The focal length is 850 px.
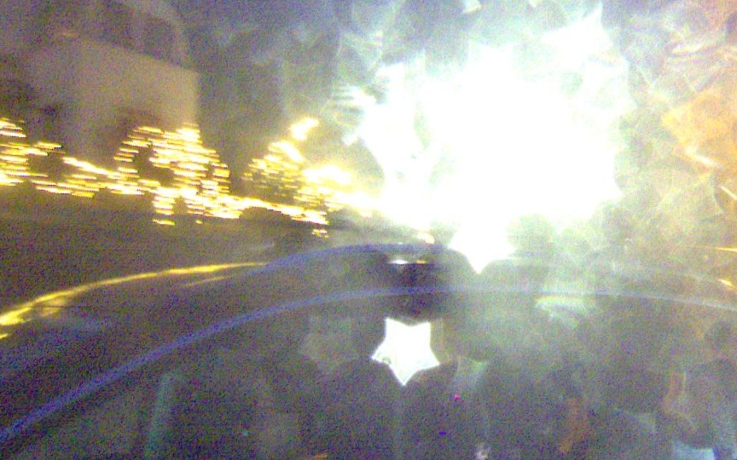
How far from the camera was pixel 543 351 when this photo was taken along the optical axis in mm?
2265

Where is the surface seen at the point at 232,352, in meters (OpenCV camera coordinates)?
(-0.25, 0.22, 1.58)

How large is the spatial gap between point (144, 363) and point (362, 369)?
0.64 metres

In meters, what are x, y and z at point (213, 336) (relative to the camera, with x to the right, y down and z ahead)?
(-0.29, 0.19, 1.61)

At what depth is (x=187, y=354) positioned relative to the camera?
1.53 meters

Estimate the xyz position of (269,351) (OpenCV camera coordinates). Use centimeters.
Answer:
(-19, 22, 163)

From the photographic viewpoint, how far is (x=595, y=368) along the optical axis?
7.35 feet

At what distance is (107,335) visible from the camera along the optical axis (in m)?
1.93

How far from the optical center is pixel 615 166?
6439cm

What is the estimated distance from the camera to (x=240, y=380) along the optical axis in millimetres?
3059

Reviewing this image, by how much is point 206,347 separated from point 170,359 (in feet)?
0.27

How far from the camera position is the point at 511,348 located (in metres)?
1.93

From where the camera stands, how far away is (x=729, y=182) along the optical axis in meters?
61.6

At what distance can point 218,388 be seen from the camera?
9.82ft
